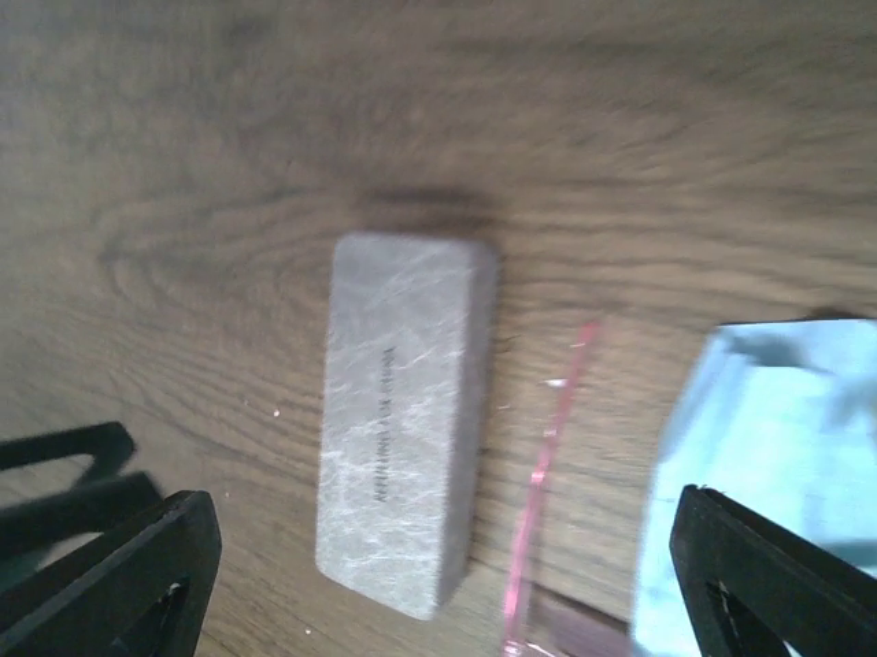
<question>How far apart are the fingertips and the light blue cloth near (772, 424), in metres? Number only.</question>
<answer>0.138</answer>
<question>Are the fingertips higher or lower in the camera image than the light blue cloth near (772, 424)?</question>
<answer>lower</answer>
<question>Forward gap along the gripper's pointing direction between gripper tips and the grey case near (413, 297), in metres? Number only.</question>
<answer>0.124</answer>
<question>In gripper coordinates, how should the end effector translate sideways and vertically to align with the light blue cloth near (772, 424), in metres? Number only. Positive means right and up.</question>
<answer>[0.110, -0.033]</answer>
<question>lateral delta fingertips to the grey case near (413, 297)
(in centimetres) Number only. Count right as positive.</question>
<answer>-1.2</answer>
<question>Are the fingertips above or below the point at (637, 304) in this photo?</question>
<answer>below</answer>
